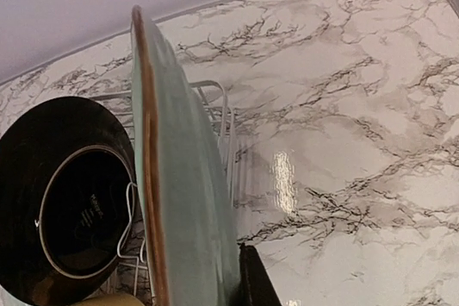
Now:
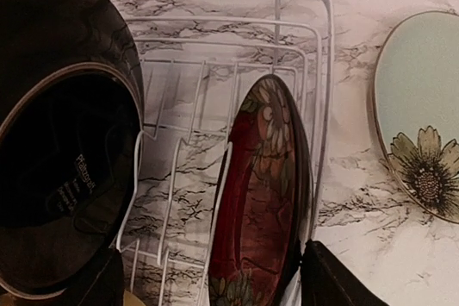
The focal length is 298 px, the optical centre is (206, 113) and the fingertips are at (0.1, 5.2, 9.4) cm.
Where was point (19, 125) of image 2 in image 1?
[57, 183]
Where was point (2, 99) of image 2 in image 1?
[47, 172]
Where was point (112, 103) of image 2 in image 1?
[111, 168]
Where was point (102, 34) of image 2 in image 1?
[100, 129]
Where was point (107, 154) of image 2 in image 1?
[112, 198]
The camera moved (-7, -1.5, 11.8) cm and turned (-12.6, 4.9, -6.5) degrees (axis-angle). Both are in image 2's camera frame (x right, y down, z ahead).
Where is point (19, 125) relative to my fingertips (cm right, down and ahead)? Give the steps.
In image 1: (57, 183)
Lens distortion: too large to triangulate
Depth by eye ≈ 10.0 cm
Right of the camera ≈ -7.3 cm
Down from the camera ≈ 0.5 cm
Offset = (right, down, depth) − fingertips = (-7.3, 0.5, 10.0) − (0.1, 5.2, 9.4) = (-7.4, -4.7, 0.6) cm
Between the fingers? no
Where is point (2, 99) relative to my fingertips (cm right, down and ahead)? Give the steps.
In image 1: (47, 172)
Lens distortion: too large to triangulate
Depth by eye ≈ 9.2 cm
Right of the camera ≈ -7.6 cm
Down from the camera ≈ -0.5 cm
Offset = (right, down, depth) − fingertips = (-7.6, -0.5, 9.2) − (0.1, 5.2, 9.4) = (-7.7, -5.7, -0.2) cm
Between the fingers? no
